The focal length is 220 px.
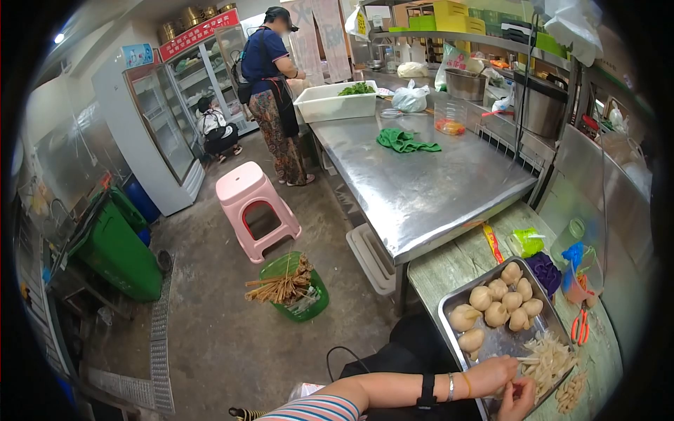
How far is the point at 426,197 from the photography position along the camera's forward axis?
1.681ft

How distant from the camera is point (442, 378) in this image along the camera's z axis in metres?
0.259

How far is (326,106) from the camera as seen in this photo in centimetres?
92.2

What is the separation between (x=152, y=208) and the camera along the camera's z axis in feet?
5.586

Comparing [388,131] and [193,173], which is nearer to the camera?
[388,131]

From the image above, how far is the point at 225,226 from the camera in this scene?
1535 mm

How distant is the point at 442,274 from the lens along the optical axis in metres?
0.483

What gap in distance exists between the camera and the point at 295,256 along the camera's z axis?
0.938 metres

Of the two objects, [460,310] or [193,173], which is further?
[193,173]

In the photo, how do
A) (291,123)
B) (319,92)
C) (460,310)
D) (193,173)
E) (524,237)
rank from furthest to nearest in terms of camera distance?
(193,173) > (291,123) > (319,92) > (524,237) > (460,310)

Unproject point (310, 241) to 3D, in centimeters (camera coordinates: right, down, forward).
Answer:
(-17.5, 20.0, 129.9)

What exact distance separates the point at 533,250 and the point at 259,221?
5.468 ft

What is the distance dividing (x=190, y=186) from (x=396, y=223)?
211.4 centimetres

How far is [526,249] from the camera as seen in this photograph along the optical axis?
1.347ft

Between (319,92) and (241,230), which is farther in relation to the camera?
(241,230)

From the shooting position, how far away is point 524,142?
492 millimetres

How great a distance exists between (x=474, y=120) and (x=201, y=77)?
10.161 feet

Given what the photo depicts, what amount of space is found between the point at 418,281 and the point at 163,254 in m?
1.797

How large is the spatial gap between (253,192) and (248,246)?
0.343 m

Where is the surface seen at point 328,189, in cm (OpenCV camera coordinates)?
(-8.1, -14.1, 156.4)

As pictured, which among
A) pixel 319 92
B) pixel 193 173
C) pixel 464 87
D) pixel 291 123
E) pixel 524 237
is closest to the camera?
pixel 524 237

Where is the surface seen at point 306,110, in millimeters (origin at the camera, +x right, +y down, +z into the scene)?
(-156, -466, 936)

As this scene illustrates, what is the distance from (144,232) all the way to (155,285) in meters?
0.935
